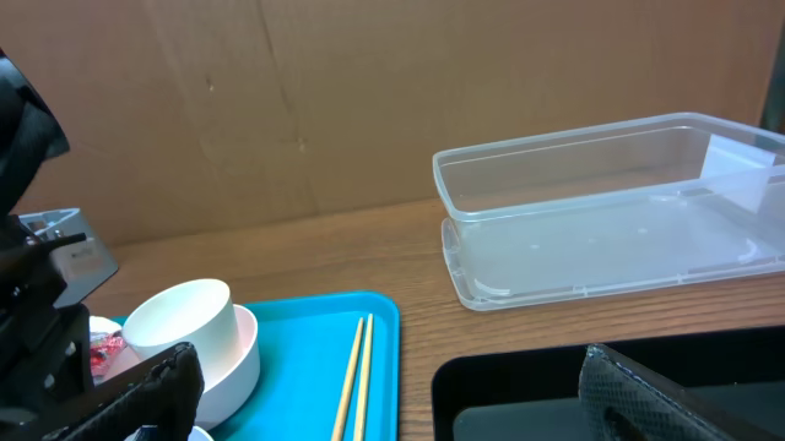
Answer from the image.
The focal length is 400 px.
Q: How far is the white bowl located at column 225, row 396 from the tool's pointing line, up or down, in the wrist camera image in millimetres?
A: 173 mm down
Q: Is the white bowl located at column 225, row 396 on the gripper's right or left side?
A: Left
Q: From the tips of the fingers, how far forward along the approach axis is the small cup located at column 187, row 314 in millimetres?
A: 172 mm
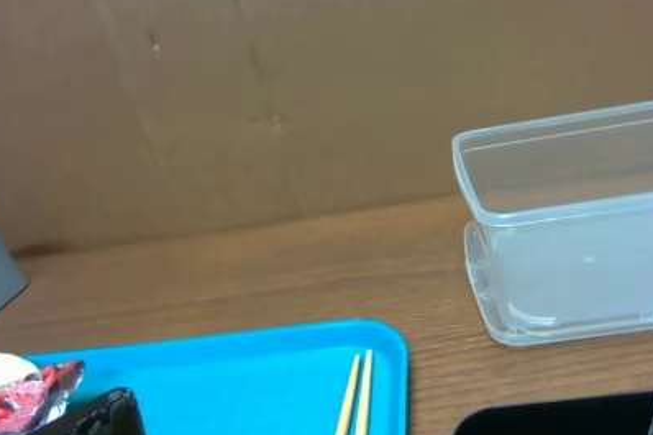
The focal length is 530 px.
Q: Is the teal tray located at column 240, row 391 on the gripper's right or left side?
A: Left
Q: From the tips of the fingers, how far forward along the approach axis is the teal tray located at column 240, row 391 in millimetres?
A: 228 mm
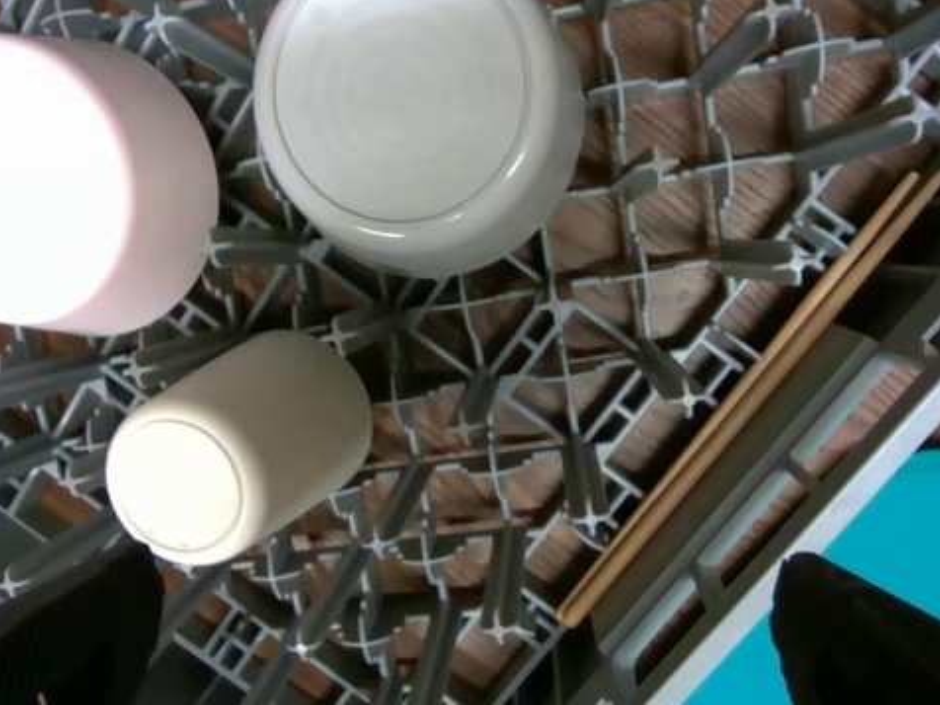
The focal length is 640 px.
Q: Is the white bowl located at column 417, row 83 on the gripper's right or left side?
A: Left
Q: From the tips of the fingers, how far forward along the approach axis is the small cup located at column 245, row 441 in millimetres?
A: 98 mm
